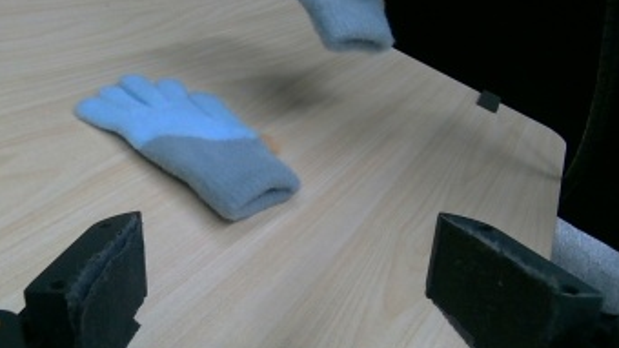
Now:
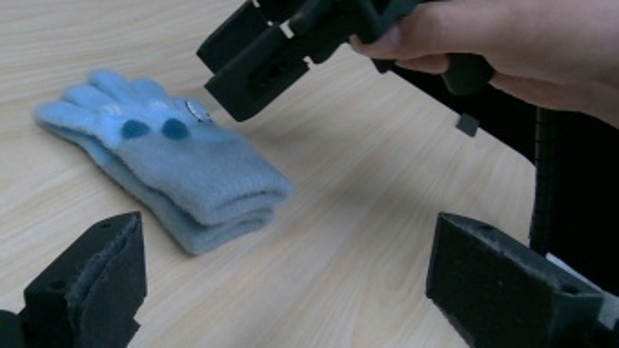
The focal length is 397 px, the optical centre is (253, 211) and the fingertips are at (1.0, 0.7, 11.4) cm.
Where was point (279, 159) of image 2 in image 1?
[302, 140]
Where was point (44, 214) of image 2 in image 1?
[92, 196]
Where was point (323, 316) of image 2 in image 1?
[354, 279]
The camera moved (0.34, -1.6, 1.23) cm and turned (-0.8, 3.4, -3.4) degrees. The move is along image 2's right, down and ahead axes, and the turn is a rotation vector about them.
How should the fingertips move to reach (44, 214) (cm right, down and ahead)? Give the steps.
In image 1: (92, 196)
Lens distortion: small
With the camera's turn undone = (92, 196) rotated by (0.8, -3.4, 3.4) degrees = (65, 179)
Parallax in y = 179 - 214 = -35 px
Pixels from centre = 179 - 211 = -32 px
Depth = (focal length · move down - pixels from centre · move ahead) / parallax = (397 · (-1.6) - (-32) · 1.23) / (-35) = (-635.2 - (-39.36)) / (-35) = -595.84 / (-35) = 17.0 cm
Right of the camera = (x - centre x) · depth / focal length = (44 - 253) · 17.0 / 397 = -8.9 cm
Down from the camera = (y - centre y) · depth / focal length = (214 - 211) · 17.0 / 397 = 0.1 cm
Offset = (right, down, depth) - fingertips = (-8.9, 0.1, 17.0) - (1.0, 0.7, 11.4) = (-9.9, -0.6, 5.6) cm
Is that point where the fingertips would close? no
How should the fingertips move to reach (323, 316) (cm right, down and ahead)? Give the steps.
In image 1: (354, 279)
Lens distortion: small
With the camera's turn undone = (354, 279) rotated by (0.8, -3.4, 3.4) degrees = (325, 278)
Parallax in y = 278 - 316 = -38 px
Pixels from centre = 278 - 211 = 67 px
Depth = (focal length · move down - pixels from centre · move ahead) / parallax = (397 · (-1.6) - 67 · 1.23) / (-38) = (-635.2 - 82.41) / (-38) = -717.61 / (-38) = 18.9 cm
Right of the camera = (x - centre x) · depth / focal length = (323 - 253) · 18.9 / 397 = 3.3 cm
Down from the camera = (y - centre y) · depth / focal length = (316 - 211) · 18.9 / 397 = 5.0 cm
Offset = (right, down, depth) - fingertips = (3.3, 5.0, 18.9) - (1.0, 0.7, 11.4) = (2.3, 4.3, 7.5) cm
Is that point where the fingertips would close? no
